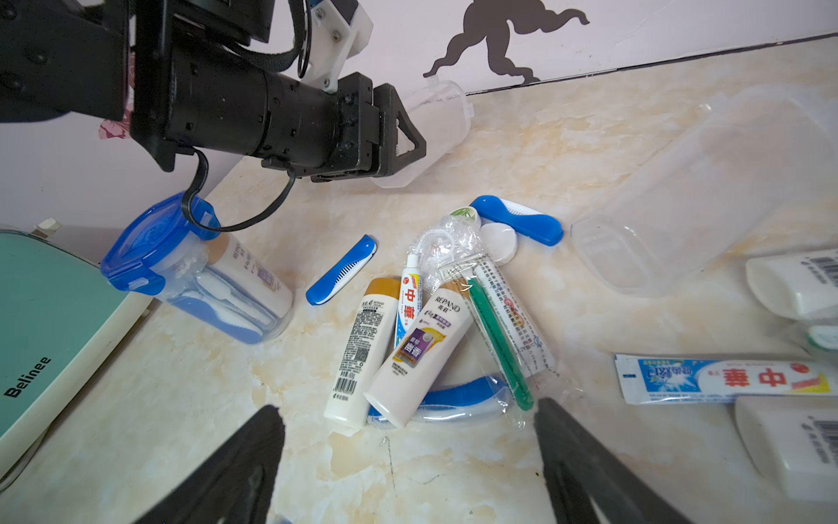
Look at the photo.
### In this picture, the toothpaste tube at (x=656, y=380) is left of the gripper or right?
Right.

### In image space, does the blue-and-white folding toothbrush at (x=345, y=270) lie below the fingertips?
No.

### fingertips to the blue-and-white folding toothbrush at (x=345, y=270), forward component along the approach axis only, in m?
0.229 m.

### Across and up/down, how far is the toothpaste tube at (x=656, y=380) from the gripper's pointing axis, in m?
Right by 0.153 m, then down by 0.061 m.

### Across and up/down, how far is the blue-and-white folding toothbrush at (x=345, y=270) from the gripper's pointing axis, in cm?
Left by 7.5 cm, then down by 7.9 cm.

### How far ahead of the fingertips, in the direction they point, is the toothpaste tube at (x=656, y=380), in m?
0.069 m.

